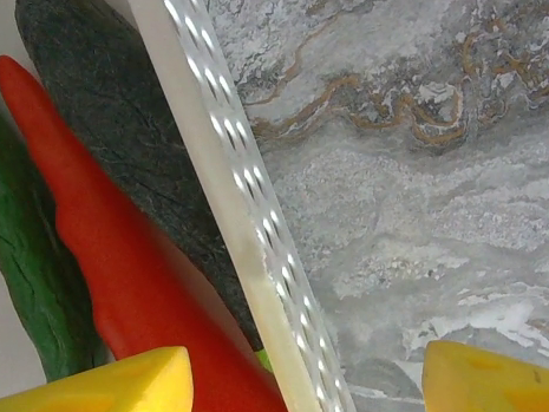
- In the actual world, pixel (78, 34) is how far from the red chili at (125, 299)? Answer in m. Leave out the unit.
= 0.082
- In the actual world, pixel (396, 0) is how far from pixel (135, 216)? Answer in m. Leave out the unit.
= 0.112
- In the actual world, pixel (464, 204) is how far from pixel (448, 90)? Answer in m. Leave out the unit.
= 0.040
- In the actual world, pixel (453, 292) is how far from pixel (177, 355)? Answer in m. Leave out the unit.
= 0.109
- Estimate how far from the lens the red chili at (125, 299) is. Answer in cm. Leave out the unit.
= 15.1
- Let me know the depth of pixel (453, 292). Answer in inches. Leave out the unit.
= 6.3
